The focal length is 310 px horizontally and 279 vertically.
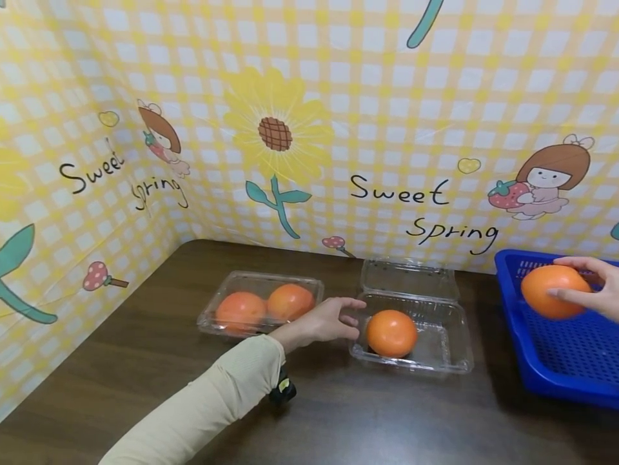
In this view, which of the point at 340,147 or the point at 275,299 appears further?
the point at 275,299

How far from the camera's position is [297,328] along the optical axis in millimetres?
396

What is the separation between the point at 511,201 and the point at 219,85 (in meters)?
0.49

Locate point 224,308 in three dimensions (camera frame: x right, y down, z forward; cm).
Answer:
(-12.9, 12.8, 49.9)

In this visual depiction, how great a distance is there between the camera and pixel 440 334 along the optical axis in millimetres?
508

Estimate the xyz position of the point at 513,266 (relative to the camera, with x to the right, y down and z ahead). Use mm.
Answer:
(346, 64, 500)

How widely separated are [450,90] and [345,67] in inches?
5.23

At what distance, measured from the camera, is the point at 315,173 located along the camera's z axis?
51.6 cm

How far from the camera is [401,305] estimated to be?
523mm

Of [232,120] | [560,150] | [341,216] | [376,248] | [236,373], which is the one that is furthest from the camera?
[376,248]

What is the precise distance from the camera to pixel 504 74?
34.6 centimetres

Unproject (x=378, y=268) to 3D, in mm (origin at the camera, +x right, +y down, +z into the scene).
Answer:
(142, 82, 637)

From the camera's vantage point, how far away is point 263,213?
630 mm

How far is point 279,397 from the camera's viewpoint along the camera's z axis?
0.39 m

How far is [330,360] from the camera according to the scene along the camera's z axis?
486 millimetres

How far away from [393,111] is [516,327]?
35.7cm

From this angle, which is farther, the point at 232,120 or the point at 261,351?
the point at 232,120

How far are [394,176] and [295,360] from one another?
353 mm

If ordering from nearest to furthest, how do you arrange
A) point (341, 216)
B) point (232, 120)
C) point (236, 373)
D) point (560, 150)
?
point (236, 373)
point (560, 150)
point (232, 120)
point (341, 216)

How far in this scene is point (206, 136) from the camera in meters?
0.54

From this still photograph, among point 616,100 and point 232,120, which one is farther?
point 232,120

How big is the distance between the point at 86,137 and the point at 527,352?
2.322 feet

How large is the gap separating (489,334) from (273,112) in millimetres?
530
